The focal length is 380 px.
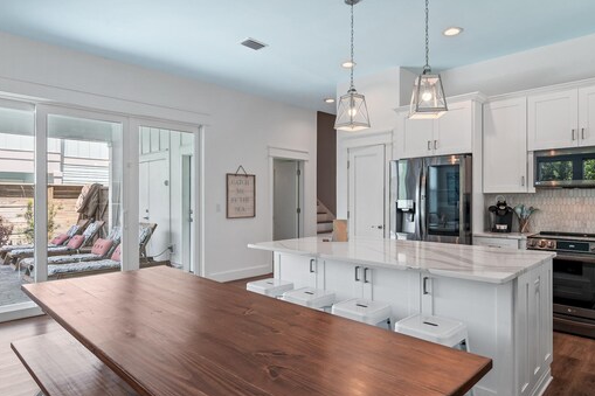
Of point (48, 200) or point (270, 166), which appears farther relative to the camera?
point (270, 166)

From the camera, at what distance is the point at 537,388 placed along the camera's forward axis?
244cm

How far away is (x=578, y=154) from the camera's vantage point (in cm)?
378

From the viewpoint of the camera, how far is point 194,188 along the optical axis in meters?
5.49

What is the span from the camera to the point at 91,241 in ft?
14.9

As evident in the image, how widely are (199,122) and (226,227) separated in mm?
1621

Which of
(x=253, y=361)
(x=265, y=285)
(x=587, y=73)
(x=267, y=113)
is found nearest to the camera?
(x=253, y=361)

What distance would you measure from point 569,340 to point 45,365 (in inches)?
162

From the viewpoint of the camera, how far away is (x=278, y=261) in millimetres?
3374

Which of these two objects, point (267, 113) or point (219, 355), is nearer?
point (219, 355)

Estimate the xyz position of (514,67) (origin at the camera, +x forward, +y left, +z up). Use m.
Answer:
(4.49, -2.55, 1.53)

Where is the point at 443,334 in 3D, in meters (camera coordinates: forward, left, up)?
(1.94, -0.75, -0.70)

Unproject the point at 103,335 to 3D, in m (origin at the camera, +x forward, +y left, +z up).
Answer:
(1.30, 0.68, -0.48)

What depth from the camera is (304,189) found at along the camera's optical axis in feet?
23.3

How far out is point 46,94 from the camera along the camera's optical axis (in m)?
4.02

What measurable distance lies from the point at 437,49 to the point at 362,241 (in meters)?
2.43

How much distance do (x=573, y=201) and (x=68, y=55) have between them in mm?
5748

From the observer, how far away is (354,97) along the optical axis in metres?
3.13

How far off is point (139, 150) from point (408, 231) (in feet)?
11.7

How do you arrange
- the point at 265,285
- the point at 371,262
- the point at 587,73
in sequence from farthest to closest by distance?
the point at 587,73, the point at 265,285, the point at 371,262

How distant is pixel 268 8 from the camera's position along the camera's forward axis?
336 centimetres

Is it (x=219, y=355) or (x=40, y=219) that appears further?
(x=40, y=219)

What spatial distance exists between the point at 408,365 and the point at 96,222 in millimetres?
4476
